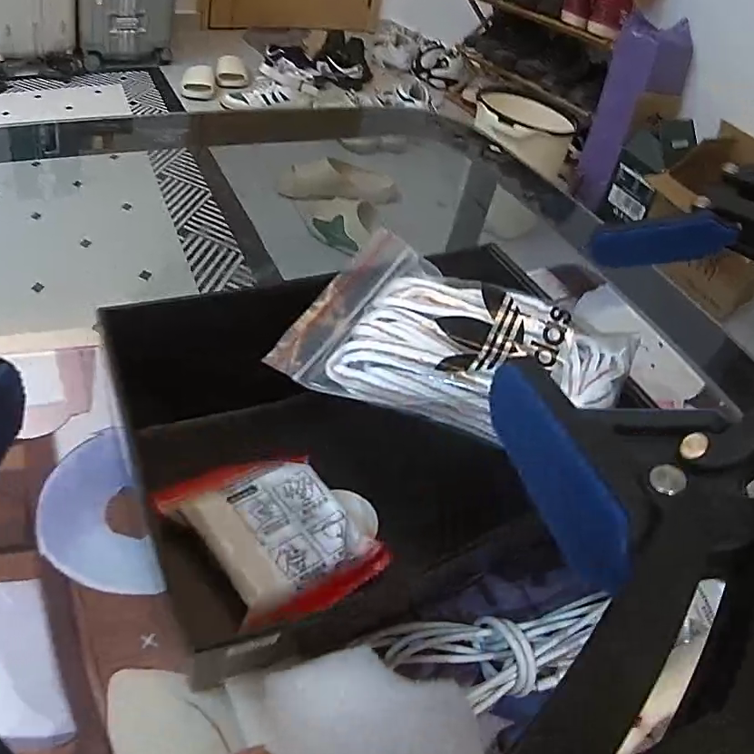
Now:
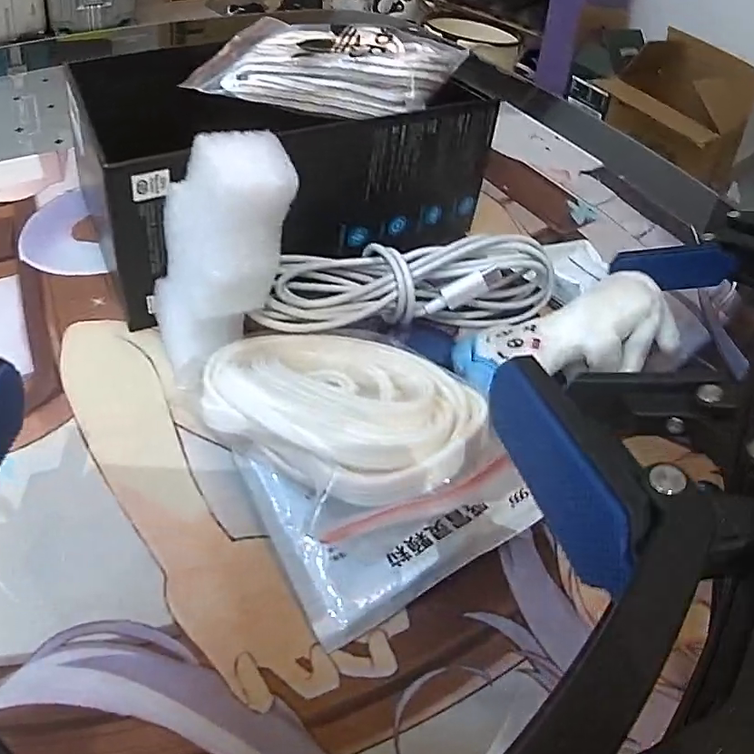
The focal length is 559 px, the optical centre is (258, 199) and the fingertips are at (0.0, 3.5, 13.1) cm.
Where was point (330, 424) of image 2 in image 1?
out of view
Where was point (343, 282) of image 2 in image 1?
[453, 658]
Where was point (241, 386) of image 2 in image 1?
out of view
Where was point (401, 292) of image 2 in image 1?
[522, 681]
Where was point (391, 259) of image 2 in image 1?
[510, 637]
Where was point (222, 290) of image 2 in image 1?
out of view
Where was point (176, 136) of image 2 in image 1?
[236, 393]
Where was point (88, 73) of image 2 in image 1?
[128, 326]
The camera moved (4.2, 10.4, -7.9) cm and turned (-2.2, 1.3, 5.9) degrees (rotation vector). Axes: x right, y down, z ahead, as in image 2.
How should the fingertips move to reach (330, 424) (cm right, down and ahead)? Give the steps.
Same point in image 1: out of view, so can't triangulate
Depth by eye ≈ 12.7 cm
Right of the camera ≈ 1.7 cm
Down from the camera ≈ 5.5 cm
Offset = (right, down, depth) - fingertips = (1.7, 5.5, 12.7) - (0.0, 3.5, 13.1) = (1.7, 2.0, -0.4) cm
If I closed now, would that point be between the fingertips? no
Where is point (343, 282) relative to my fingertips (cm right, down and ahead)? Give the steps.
Same point in image 1: (453, 658)
Lens distortion: too large to triangulate
Depth by eye ≈ 21.3 cm
Right of the camera = (x - centre x) × depth / focal length = (343 - 258) × 21.3 / 559 = 3.2 cm
Down from the camera = (y - centre y) × depth / focal length = (282 - 199) × 21.3 / 559 = 3.2 cm
Offset = (right, down, depth) - fingertips = (3.2, 3.2, 21.3) - (0.0, 3.5, 13.1) = (3.2, -0.3, 8.2) cm
If I closed now, would that point be between the fingertips? no
